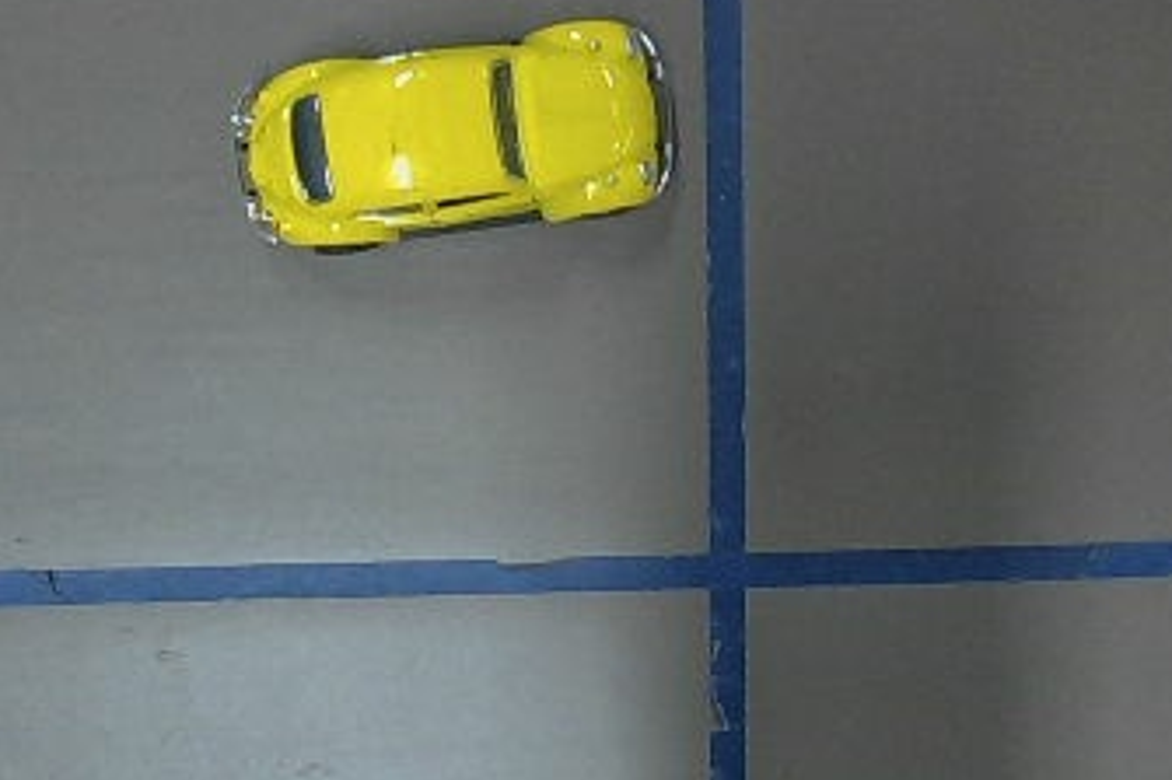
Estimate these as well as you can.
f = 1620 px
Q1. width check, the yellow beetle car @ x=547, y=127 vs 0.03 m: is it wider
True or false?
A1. True

